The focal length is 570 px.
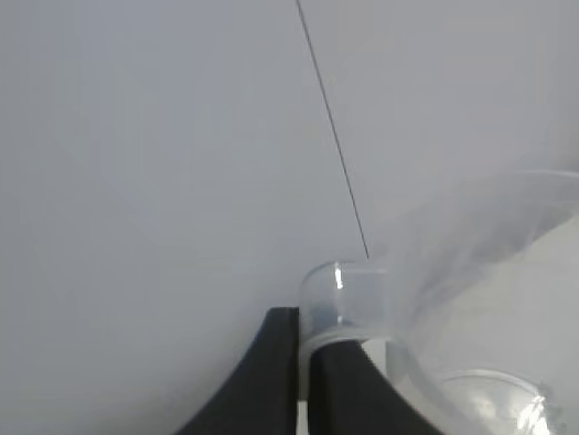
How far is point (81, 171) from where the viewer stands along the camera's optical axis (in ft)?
1.435

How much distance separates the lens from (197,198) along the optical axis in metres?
0.494

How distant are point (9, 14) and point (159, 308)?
0.262m

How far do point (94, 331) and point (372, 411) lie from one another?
0.458 metres

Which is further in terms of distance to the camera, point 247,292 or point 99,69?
point 247,292

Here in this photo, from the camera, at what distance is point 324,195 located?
1.840 ft

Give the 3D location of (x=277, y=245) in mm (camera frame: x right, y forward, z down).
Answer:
(-12, 555, 27)

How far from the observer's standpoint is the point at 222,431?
0.076 m

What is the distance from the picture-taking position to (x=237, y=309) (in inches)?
22.14

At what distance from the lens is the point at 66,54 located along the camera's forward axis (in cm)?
40.4

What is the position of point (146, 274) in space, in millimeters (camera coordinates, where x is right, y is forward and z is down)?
(-123, 499, 49)

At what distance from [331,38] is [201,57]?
12.1cm

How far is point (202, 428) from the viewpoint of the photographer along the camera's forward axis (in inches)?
3.01

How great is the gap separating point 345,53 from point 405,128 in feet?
0.362

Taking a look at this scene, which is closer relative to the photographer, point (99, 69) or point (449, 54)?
point (99, 69)

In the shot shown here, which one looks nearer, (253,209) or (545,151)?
(253,209)

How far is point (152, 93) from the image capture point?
1.449ft

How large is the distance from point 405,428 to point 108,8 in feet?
1.317

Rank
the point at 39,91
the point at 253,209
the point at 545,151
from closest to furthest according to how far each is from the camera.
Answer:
1. the point at 39,91
2. the point at 253,209
3. the point at 545,151

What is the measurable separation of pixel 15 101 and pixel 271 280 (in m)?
0.279

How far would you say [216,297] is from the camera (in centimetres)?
54.5

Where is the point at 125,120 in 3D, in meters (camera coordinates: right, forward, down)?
(-0.125, 0.440, -0.073)

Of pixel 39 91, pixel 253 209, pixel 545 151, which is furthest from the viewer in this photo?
pixel 545 151
